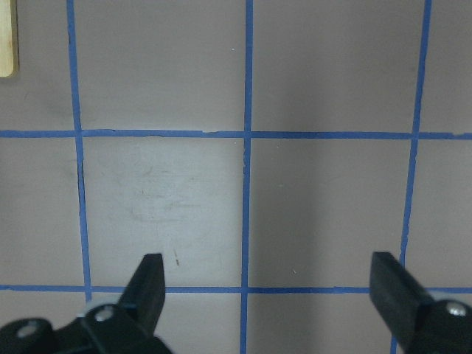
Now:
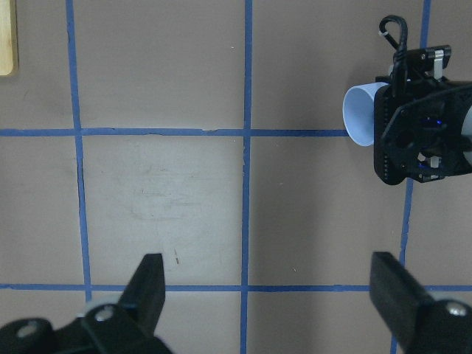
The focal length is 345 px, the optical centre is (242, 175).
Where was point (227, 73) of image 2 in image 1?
[227, 75]
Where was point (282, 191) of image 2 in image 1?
[283, 193]
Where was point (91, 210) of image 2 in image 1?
[92, 211]
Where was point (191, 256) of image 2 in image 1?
[191, 257]
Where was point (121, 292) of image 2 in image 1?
[121, 293]
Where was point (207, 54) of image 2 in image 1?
[208, 56]
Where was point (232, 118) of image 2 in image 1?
[233, 120]
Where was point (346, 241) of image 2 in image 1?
[347, 243]
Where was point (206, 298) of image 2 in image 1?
[206, 299]
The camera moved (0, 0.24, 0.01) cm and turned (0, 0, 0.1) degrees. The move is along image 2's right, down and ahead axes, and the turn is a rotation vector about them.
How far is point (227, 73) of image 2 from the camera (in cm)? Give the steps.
Same point in image 1: (227, 75)
Lens distortion: small
Corrected for the turn = (227, 75) rotated by (0, 0, -0.1) degrees = (227, 75)
Disparity in y = 75 - 73 = 2 px, too small to triangulate
Estimated depth ~ 47.3 cm
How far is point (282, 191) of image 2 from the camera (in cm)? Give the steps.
Same point in image 1: (283, 193)
Lens distortion: small
Corrected for the turn = (283, 193) rotated by (0, 0, -0.1) degrees = (283, 193)
Disparity in y = 193 - 191 = 2 px, too small to triangulate
Estimated depth ~ 50.0 cm
